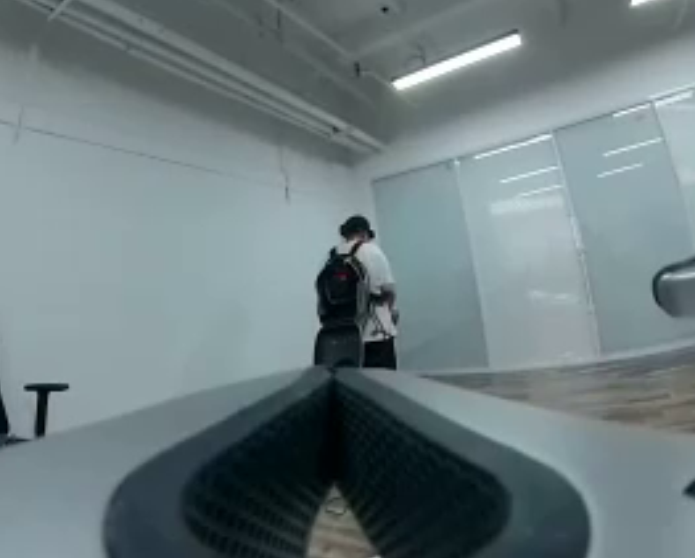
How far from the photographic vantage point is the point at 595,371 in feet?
11.91

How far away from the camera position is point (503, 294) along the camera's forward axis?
4.33 m

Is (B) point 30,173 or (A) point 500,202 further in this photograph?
(A) point 500,202

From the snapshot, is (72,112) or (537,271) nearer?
(72,112)

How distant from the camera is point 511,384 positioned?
3.87 m

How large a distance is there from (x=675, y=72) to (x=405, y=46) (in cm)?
294.4

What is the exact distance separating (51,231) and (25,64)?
1.05m

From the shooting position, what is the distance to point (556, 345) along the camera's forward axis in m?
4.08

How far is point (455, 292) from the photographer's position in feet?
15.18

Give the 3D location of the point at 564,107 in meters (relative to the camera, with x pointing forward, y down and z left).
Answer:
(3.742, -1.757, -2.382)

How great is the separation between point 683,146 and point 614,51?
1247 millimetres

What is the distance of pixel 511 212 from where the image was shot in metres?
4.20

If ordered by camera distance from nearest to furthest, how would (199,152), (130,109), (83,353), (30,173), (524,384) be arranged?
(30,173), (83,353), (130,109), (199,152), (524,384)

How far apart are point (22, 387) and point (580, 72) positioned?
213.14 inches

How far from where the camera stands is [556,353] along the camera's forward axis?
4.08 m

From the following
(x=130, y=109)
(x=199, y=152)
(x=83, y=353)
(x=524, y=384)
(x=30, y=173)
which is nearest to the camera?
(x=30, y=173)

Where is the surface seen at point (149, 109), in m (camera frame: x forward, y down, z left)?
(2.578, -1.211, 1.491)

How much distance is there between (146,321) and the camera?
99.14 inches

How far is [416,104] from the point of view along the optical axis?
183.09 inches

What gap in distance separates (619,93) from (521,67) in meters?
1.13

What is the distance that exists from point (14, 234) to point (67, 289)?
442 millimetres

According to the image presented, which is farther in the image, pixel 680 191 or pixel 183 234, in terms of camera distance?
pixel 680 191

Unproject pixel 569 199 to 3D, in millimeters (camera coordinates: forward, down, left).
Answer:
(3854, -750, -2344)
